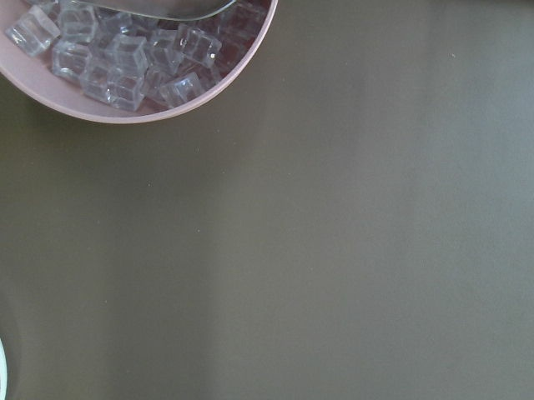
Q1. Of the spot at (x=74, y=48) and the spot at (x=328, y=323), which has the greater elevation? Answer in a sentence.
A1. The spot at (x=74, y=48) is higher.

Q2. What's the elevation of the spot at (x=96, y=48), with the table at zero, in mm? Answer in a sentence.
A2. Its height is 48 mm.

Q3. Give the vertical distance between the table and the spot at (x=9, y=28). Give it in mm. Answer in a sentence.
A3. It's 54 mm up.

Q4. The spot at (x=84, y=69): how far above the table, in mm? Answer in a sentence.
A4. Its height is 45 mm.

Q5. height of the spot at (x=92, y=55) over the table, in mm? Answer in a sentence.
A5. It's 47 mm up.

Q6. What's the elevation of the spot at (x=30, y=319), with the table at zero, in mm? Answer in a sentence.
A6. It's 0 mm up.

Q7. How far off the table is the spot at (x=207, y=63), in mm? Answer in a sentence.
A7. It's 48 mm up.

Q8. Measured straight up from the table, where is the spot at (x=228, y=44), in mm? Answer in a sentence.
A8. It's 47 mm up.

